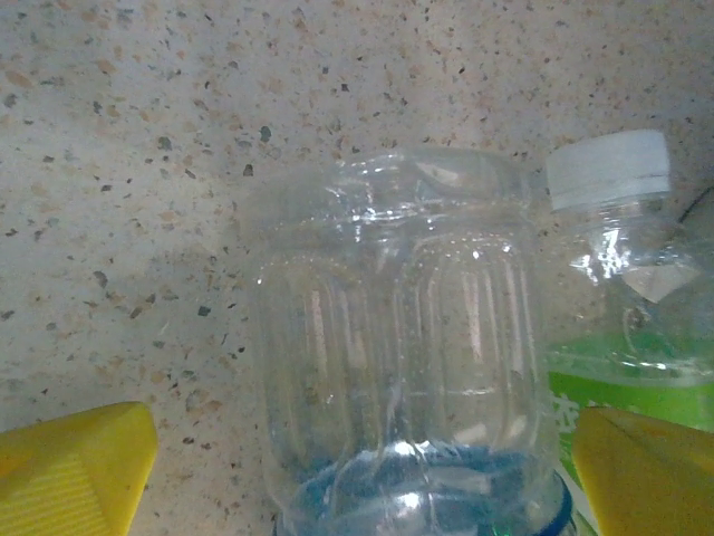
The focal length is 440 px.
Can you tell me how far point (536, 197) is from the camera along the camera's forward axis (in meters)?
0.158

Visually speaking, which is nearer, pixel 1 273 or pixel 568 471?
pixel 1 273

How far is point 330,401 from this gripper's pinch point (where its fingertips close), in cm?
3.0

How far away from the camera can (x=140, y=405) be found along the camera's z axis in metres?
0.089

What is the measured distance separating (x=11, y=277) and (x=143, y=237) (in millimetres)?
29

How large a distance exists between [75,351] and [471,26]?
15.8 centimetres

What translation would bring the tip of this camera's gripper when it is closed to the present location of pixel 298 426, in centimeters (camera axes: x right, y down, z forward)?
(-1.8, 1.0, 2.9)

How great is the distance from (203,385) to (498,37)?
0.153 meters

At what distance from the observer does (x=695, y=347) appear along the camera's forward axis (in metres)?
0.110

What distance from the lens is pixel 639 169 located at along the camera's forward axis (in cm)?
11.9

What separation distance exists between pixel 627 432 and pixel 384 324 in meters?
0.066

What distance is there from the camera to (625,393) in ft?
0.352

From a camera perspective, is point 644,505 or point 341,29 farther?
point 341,29

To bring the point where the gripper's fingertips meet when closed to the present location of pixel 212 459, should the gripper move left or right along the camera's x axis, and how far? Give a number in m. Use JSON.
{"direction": "left", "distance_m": 0.039}

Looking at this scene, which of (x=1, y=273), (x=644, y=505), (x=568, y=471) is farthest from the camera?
(x=568, y=471)

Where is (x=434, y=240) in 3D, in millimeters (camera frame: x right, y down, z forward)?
(25, -9, 141)

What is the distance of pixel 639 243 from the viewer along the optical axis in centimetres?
12.2

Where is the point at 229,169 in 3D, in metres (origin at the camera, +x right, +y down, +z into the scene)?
(-0.035, -0.027, 0.119)

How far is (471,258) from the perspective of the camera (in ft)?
0.478

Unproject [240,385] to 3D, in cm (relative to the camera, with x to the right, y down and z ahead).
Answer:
(-3.1, 3.2, 11.7)

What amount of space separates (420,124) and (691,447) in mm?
110

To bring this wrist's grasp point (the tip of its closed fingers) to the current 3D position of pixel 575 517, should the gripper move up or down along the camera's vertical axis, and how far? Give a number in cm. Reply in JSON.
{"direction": "down", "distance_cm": 3.7}

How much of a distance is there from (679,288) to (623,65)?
113 millimetres

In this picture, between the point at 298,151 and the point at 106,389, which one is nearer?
the point at 106,389

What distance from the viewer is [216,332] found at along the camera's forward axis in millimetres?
115

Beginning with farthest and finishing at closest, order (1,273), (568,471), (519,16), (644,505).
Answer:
(519,16) > (568,471) > (1,273) > (644,505)

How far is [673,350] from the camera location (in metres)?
0.110
